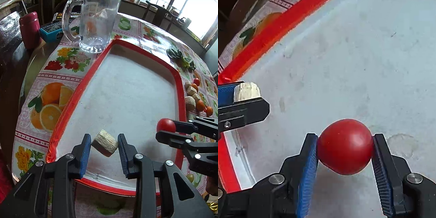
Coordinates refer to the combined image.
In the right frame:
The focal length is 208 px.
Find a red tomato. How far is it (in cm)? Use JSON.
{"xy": [345, 146], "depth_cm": 10.3}
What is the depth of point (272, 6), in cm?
26.2
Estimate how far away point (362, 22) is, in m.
0.195
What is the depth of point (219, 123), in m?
0.116
